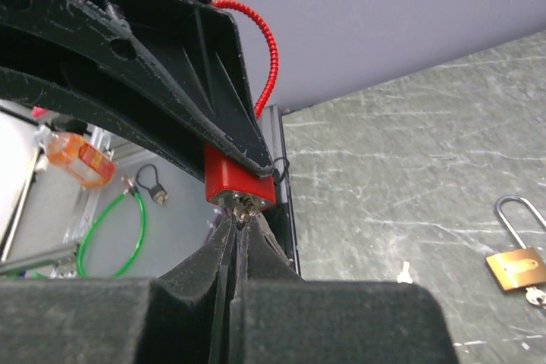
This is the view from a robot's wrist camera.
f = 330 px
Query: If the robot turned its wrist camera as little as possible so that the key at (x=538, y=299) ended up dead centre, would it turn left or right?
a: right b: left
Result: a
Query: If you faced the camera, which of your ears, left or right, would be farther from the key at (x=538, y=299)?
a: left b: right
Result: b
